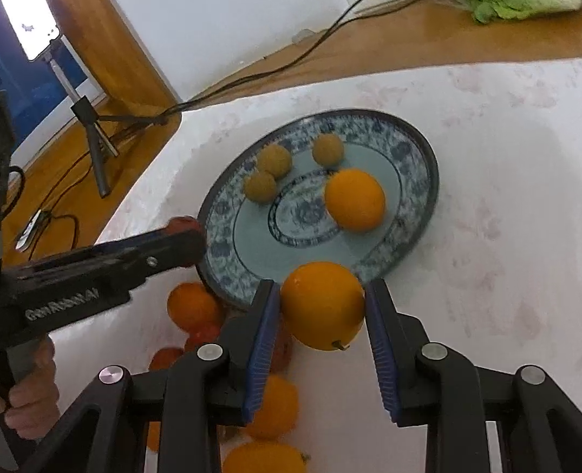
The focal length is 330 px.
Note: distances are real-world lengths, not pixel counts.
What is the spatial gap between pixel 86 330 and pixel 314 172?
0.834 feet

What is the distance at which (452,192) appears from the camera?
0.614 feet

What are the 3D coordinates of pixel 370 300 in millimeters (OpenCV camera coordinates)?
(26, 22, 107)

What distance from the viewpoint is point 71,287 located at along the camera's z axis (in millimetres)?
111

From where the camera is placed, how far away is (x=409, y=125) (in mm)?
209

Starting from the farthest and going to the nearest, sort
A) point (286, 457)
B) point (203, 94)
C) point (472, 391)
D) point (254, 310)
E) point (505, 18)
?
point (203, 94)
point (505, 18)
point (286, 457)
point (254, 310)
point (472, 391)

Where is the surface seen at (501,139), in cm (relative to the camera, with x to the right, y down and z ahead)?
(14.4, -6.4, 18.9)

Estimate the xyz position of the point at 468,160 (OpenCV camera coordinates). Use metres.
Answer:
(0.117, -0.049, 0.194)

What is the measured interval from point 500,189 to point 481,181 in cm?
1.4

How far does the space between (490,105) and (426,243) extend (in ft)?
0.441

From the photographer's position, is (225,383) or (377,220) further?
(377,220)

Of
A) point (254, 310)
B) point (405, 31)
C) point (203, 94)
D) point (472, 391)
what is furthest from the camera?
point (203, 94)

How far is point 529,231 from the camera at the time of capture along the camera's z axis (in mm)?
147

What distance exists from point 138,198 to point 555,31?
0.528 m

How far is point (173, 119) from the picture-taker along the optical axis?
49.7 centimetres

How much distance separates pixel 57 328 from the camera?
0.105 metres

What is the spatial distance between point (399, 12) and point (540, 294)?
0.457 metres

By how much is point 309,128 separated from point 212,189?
3.75 inches

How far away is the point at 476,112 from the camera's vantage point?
213mm

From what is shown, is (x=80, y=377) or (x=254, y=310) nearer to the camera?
(x=254, y=310)

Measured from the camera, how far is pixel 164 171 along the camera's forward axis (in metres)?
0.369

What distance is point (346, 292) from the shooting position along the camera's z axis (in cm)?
11.6

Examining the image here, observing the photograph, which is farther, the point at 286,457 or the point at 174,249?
the point at 174,249
